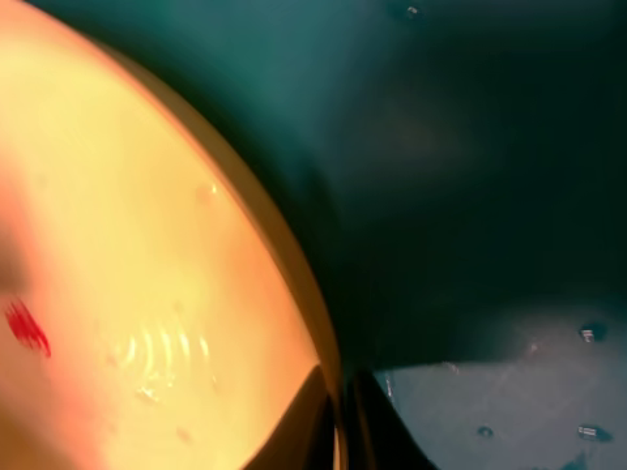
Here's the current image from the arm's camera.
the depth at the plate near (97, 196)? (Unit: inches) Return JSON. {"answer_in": 4.6}
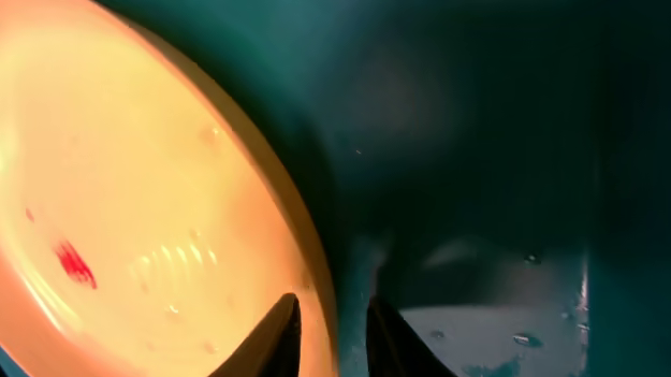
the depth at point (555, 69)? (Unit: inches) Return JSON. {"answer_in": 2.6}
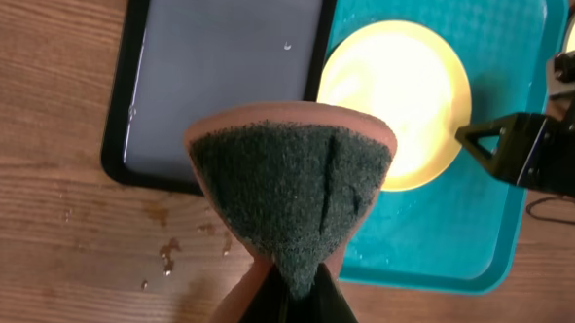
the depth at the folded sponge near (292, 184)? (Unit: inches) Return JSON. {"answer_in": 3.1}
